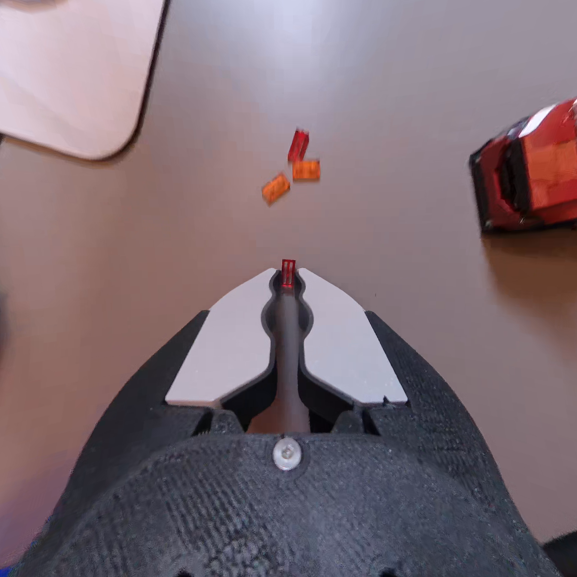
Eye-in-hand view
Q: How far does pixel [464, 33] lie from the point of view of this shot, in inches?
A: 5.2 inches
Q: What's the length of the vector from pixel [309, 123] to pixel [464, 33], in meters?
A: 0.094 meters
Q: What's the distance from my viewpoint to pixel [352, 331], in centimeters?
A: 8.6 centimeters
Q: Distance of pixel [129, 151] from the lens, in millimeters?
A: 148 millimeters
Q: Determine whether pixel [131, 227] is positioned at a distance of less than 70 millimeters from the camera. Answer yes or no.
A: no
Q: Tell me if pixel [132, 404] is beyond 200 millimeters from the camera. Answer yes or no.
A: no
